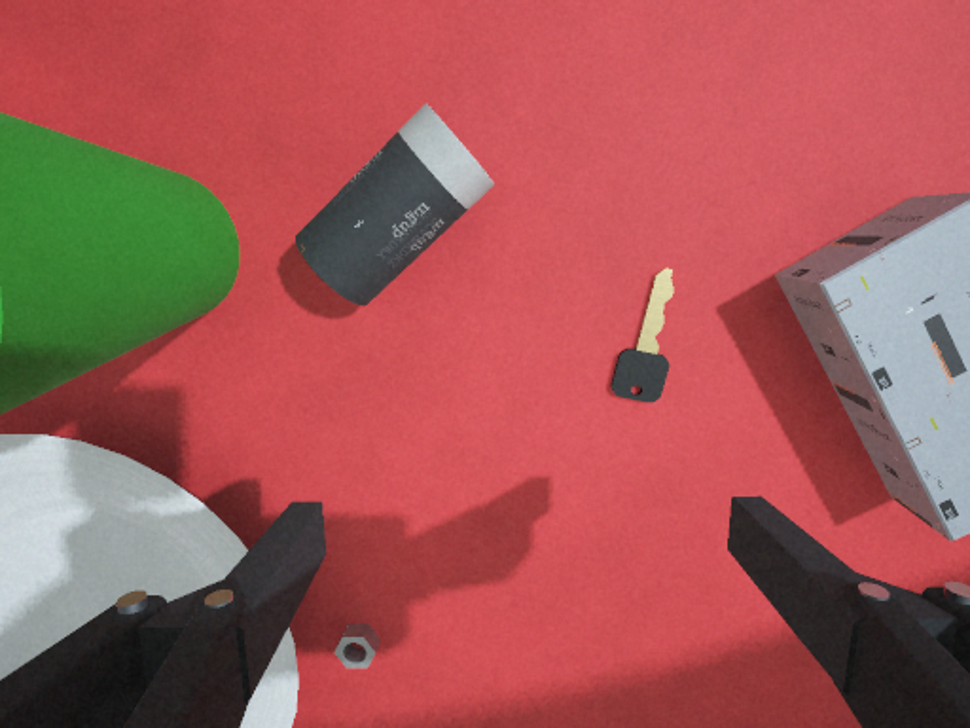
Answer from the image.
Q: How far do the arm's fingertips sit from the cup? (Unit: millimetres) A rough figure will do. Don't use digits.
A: one hundred twenty-one millimetres
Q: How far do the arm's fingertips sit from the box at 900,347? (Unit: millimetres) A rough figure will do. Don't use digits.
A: one hundred twenty-eight millimetres
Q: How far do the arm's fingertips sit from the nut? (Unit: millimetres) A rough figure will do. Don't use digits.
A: one hundred fifty-three millimetres
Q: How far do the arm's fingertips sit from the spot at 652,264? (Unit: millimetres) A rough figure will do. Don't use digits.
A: one hundred ten millimetres
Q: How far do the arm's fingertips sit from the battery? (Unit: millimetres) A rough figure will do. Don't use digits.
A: one hundred one millimetres
